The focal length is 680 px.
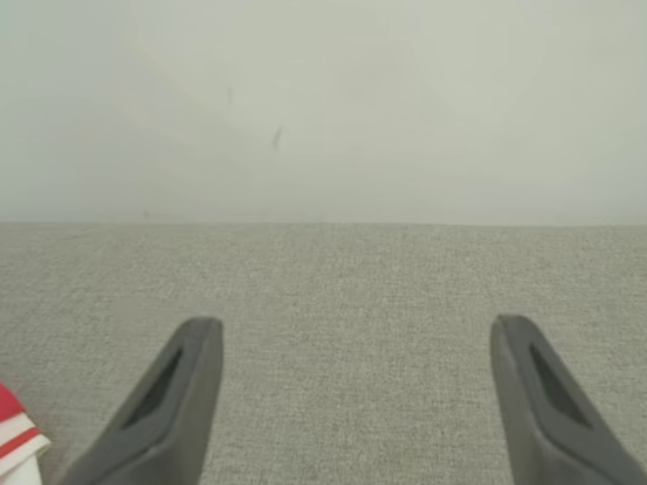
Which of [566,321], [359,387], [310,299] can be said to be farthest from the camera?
[310,299]

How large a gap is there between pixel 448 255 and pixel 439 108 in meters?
0.178

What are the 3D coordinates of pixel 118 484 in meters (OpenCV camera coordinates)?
(-0.023, 0.028, 0.078)

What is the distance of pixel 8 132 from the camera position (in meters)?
0.540

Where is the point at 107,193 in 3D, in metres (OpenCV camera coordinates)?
(-0.172, -0.039, 0.555)

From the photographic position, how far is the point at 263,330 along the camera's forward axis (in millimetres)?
285

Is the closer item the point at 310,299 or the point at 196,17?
the point at 310,299

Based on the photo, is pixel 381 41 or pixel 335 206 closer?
pixel 381 41

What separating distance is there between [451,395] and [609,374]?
2.45 inches

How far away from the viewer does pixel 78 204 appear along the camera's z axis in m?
0.563

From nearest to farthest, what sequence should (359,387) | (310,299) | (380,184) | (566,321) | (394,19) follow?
(359,387) < (566,321) < (310,299) < (394,19) < (380,184)

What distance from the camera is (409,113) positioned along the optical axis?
0.487 m

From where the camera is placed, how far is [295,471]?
21.7cm

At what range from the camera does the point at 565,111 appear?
0.469 meters

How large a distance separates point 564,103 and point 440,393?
300 mm

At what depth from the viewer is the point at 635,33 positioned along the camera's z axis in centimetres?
43.6

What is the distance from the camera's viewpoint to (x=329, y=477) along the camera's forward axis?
21.4 centimetres

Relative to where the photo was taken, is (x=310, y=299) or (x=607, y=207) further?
(x=607, y=207)

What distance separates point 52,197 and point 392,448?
43.1cm

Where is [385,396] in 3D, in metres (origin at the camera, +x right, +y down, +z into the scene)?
(0.023, 0.057, 0.245)

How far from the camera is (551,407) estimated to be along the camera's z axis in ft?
0.276

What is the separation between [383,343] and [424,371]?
0.079 ft

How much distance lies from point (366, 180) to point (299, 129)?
6.4 centimetres
